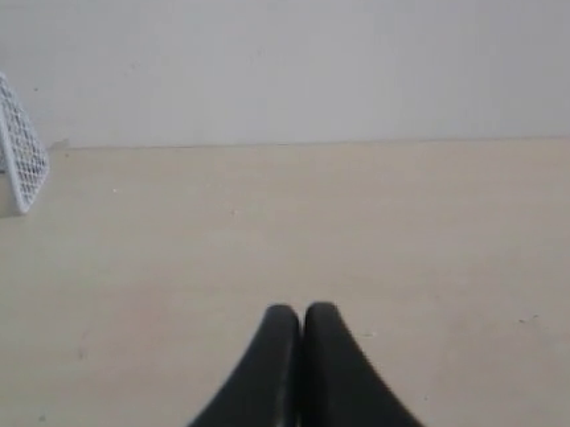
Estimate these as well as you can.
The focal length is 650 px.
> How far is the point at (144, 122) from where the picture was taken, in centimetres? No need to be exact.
68 centimetres
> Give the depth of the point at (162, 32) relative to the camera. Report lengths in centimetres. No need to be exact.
63 centimetres
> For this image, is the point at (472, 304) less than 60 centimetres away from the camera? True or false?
True
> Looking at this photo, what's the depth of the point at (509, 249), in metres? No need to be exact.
0.51 metres
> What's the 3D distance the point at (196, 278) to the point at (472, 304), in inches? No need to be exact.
8 inches
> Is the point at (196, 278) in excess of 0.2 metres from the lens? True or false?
True
